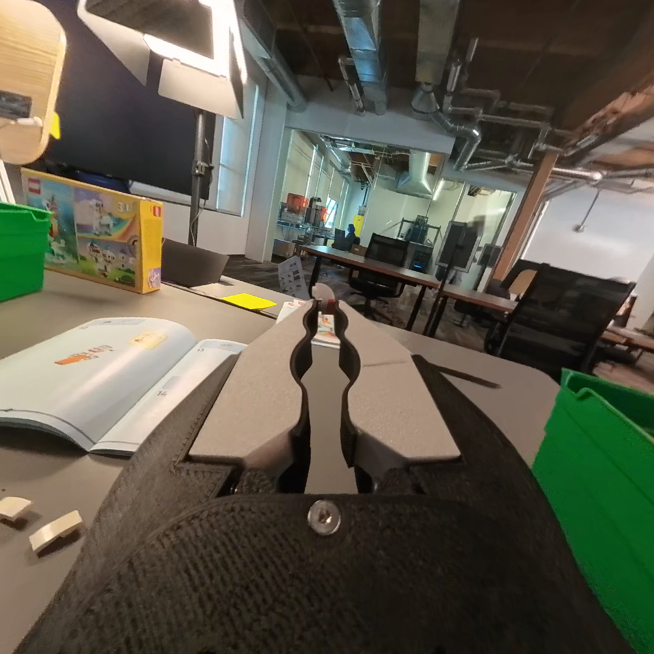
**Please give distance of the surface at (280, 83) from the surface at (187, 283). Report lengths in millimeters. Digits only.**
4854

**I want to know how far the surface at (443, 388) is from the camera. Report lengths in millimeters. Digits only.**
82

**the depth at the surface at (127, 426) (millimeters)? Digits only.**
189

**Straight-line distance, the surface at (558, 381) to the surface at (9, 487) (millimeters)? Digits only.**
2277

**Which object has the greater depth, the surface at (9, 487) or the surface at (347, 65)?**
surface at (347, 65)

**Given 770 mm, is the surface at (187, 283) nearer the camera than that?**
yes

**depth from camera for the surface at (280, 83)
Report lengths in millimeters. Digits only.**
3974

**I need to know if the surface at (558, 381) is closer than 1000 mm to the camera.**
no

